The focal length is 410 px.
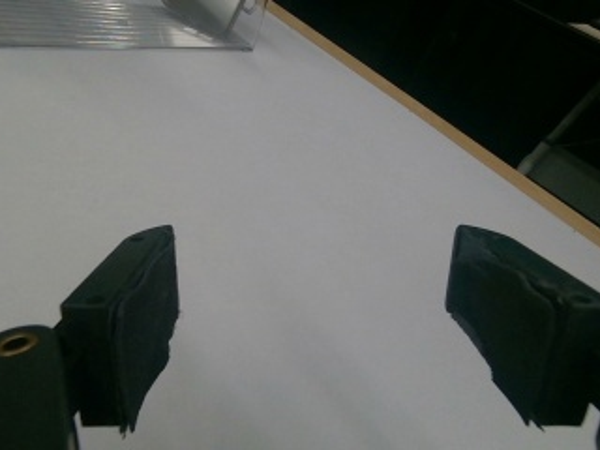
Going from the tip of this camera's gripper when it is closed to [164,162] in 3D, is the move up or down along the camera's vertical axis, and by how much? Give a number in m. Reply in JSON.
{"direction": "up", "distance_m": 0.048}

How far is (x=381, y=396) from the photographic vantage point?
19.1cm

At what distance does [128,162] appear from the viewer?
0.787 feet

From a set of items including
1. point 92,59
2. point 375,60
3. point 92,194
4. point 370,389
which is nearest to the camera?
point 370,389

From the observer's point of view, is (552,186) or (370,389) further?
(552,186)

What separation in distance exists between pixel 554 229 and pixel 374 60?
1334 mm

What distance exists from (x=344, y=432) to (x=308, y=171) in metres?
0.183

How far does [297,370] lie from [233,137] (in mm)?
180

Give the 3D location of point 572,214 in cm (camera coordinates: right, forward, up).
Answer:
(29.7, 46.0, 1.1)

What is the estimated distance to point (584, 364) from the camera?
71 mm

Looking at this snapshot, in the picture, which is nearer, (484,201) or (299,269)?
(299,269)

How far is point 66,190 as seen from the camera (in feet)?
0.683

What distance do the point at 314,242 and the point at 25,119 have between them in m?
0.190

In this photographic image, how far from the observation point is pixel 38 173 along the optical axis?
210 mm

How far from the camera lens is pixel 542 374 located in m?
0.073

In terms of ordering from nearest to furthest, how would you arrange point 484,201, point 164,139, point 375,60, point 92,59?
point 164,139 < point 92,59 < point 484,201 < point 375,60

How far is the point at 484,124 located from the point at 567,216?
1670mm

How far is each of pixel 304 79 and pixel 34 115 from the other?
26.2cm

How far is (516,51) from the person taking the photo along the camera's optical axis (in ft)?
5.643

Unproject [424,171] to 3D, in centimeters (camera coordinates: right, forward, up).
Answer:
(11.0, 36.8, 4.7)

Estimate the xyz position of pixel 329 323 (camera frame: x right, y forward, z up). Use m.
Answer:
(0.015, 0.210, -0.050)

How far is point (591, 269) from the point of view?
344 mm

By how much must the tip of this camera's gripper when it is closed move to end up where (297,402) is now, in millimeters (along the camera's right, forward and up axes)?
(-4, 61, -67)

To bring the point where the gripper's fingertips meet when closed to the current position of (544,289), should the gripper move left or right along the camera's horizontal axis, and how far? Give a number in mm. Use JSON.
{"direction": "right", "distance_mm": 41}

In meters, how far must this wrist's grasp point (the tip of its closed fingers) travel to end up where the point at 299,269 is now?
0.118

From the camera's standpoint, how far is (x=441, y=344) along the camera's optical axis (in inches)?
8.98

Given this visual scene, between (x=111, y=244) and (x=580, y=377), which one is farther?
(x=111, y=244)
